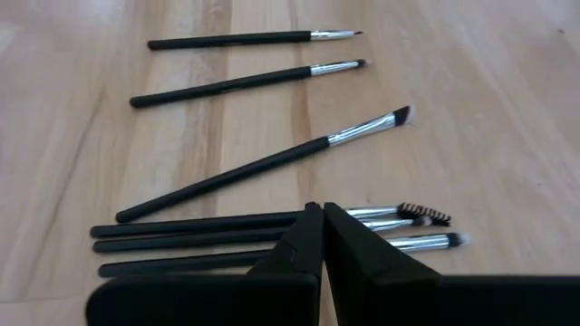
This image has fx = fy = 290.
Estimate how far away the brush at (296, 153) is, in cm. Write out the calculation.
Physical span ≈ 15.6 cm
Edges: (116, 218), (412, 112)
Span in pixels = √((412 - 116)² + (218 - 112)²) = 314 px
Depth = focal length · physical span / span in pixels = 290 · 15.6 / 314 = 14.4 cm
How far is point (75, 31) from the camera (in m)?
0.193
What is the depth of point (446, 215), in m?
0.131
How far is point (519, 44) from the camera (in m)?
0.198
